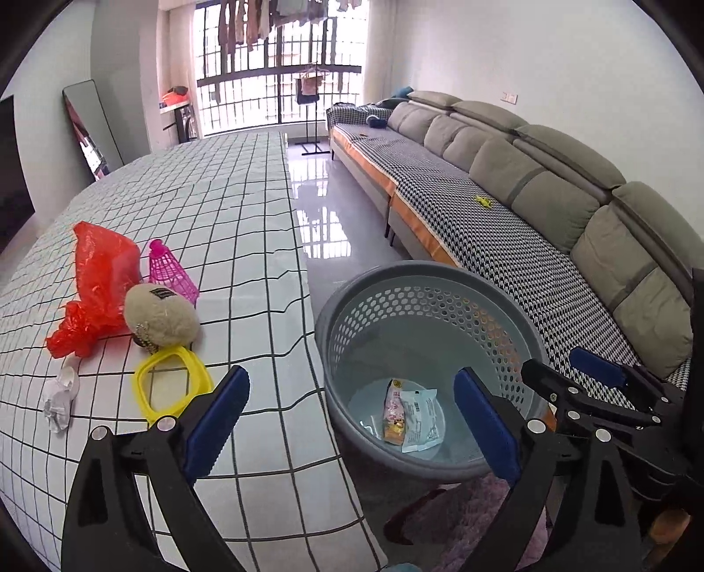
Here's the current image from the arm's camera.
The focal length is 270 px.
Camera-to-surface at (450, 185) range (m)?
=> Around 1.25 m.
Work out how far the surface at (533, 375) is from the camera's viewpoint. Report lengths in m.
=> Around 0.14 m.
Looking at this photo, what's the depth of the surface at (562, 295) (m)?
=> Around 0.73 m.
the surface at (317, 189) further than 3 m from cam
Yes or no?
=> No.
